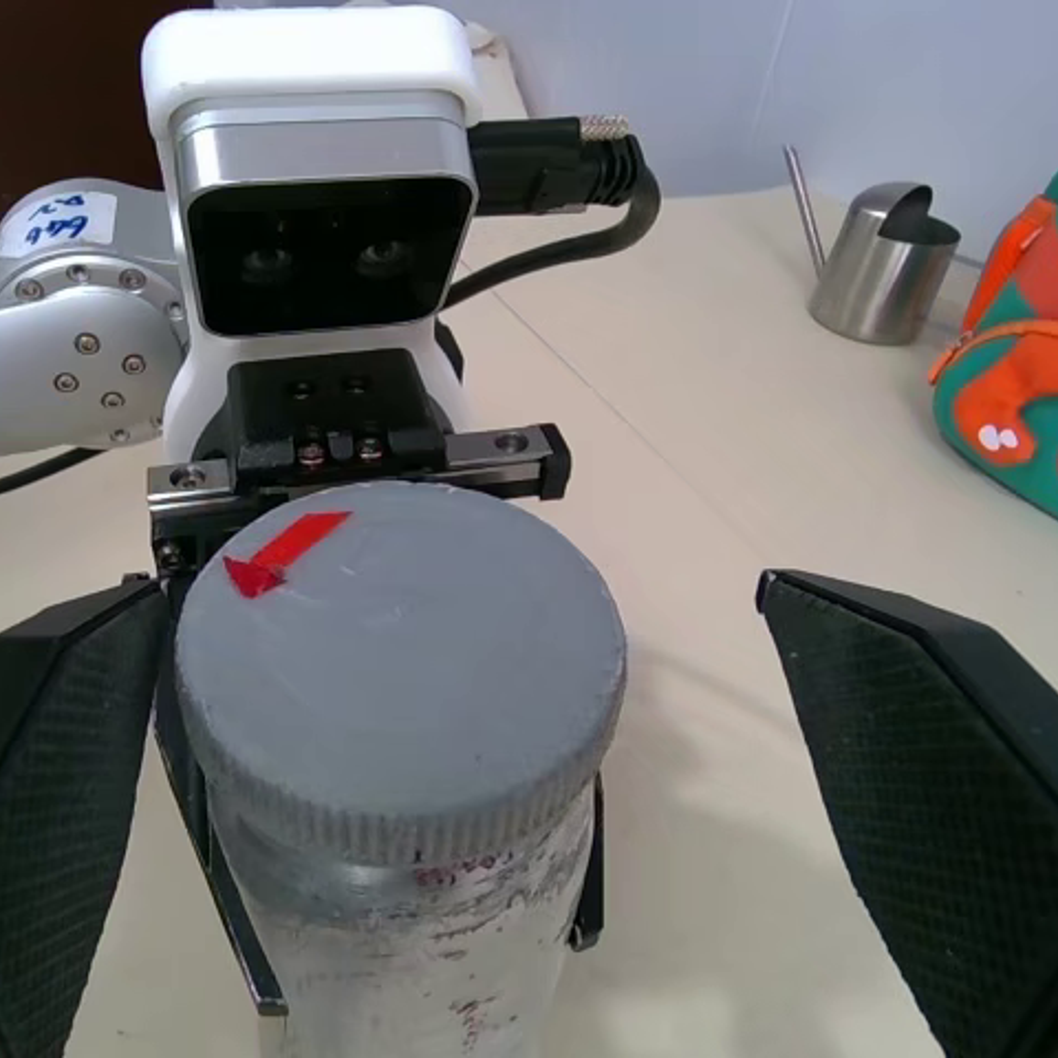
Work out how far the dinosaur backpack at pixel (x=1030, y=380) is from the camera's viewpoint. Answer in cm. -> 44.6 centimeters.
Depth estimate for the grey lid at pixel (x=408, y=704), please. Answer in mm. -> 82 millimeters.
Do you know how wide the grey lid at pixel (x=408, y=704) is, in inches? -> 1.7 inches.
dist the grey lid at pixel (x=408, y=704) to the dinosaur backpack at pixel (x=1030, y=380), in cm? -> 49.6 centimeters.
